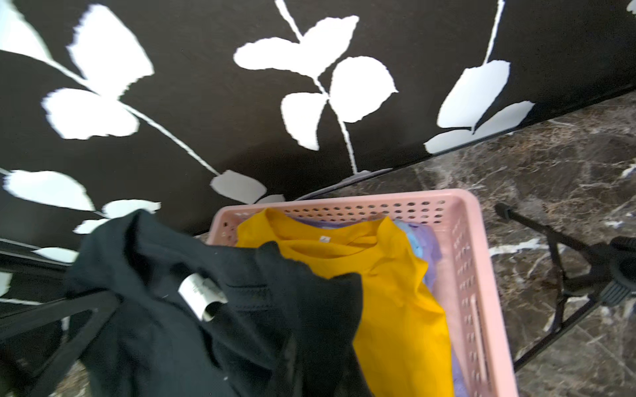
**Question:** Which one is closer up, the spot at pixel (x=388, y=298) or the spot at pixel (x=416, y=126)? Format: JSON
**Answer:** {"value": "spot at pixel (x=388, y=298)"}

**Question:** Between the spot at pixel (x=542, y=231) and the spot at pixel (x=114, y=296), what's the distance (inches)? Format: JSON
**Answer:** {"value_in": 14.6}

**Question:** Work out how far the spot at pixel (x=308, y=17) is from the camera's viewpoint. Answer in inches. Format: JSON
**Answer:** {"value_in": 7.4}

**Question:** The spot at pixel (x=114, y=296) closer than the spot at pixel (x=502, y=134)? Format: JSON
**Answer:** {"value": true}

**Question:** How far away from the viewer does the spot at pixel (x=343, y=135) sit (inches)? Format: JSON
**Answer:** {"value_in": 11.8}

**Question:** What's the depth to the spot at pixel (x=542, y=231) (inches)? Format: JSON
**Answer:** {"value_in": 8.5}

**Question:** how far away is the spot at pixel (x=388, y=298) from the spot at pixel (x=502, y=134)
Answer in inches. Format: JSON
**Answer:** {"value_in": 10.9}

